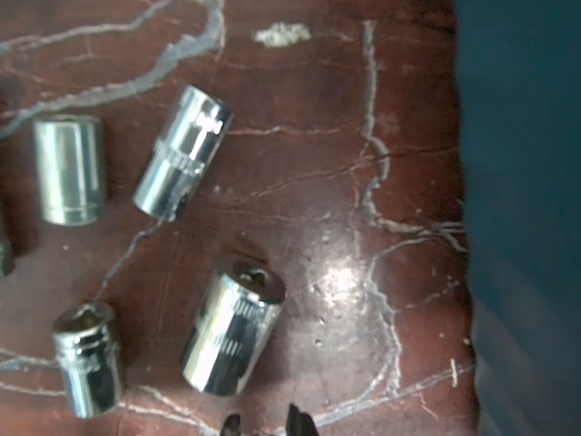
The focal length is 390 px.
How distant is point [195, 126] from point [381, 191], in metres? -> 0.047
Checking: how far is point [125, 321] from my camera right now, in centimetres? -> 9.7
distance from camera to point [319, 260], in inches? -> 3.9
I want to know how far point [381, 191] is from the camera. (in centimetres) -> 9.7
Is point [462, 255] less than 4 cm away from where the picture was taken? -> no
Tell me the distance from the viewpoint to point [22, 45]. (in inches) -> 2.9
